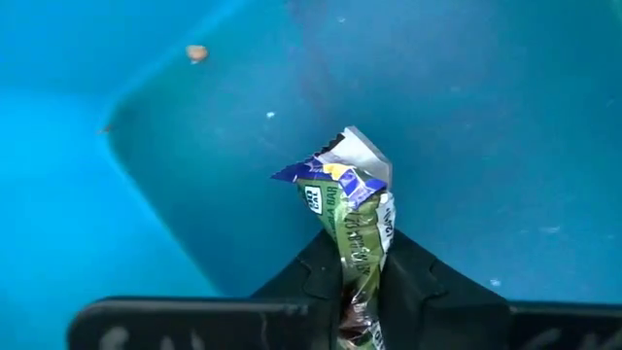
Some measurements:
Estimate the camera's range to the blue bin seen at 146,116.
Around 11.0 centimeters

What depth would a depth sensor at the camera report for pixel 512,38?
Around 10.6 centimeters

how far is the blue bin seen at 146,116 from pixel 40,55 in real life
Around 4.4 centimeters

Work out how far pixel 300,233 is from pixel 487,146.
Around 7.4 centimeters

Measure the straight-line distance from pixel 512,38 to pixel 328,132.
Around 7.0 centimeters

